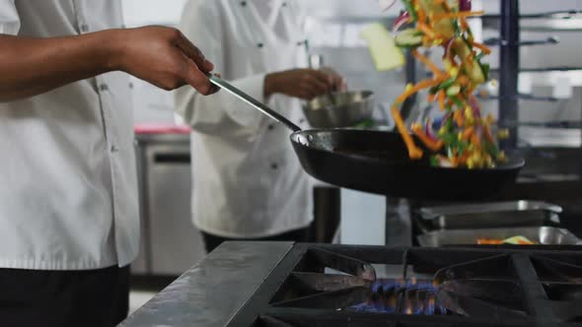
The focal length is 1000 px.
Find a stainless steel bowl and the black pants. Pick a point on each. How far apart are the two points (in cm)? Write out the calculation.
Stainless steel bowl: pixel (339, 109), depth ≈ 283.0 cm
Black pants: pixel (283, 236), depth ≈ 329.1 cm
Offset across the image ≈ 42.5 cm
Depth offset = 329.1 - 283.0 = 46.1 cm
Distance = √(offset across the image² + depth offset²) = √(42.5² + 46.1²) = 62.7 cm
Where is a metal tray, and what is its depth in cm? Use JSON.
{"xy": [489, 215], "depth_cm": 247.5}
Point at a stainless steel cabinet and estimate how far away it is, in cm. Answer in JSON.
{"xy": [166, 206], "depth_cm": 482.0}
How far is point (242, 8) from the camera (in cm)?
317.1
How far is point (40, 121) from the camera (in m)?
2.244
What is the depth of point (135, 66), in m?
2.007
